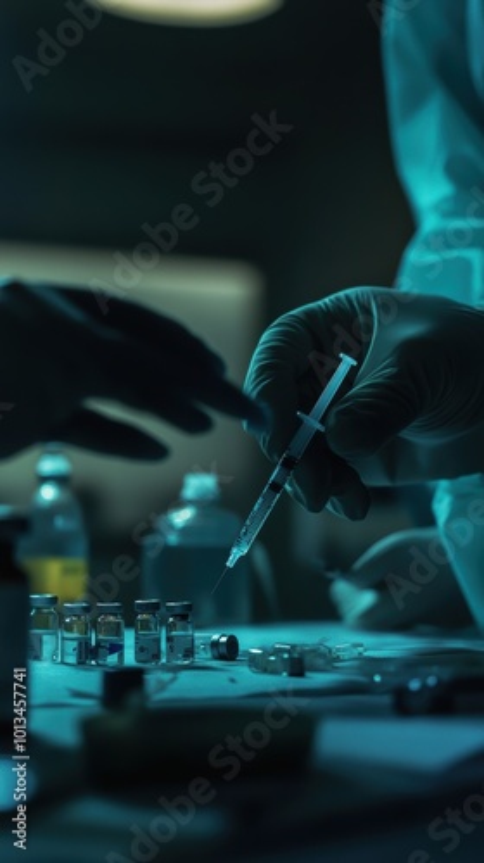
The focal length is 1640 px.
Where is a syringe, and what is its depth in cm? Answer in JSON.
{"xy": [286, 466], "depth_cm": 101.8}
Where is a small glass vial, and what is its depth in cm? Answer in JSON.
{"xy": [147, 632], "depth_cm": 95.6}
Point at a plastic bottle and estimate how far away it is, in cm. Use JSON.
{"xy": [197, 554], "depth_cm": 136.8}
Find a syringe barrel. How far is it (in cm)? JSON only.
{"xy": [267, 501], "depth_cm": 104.6}
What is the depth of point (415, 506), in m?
1.391
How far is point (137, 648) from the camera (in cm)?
94.8
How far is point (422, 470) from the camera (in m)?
1.154
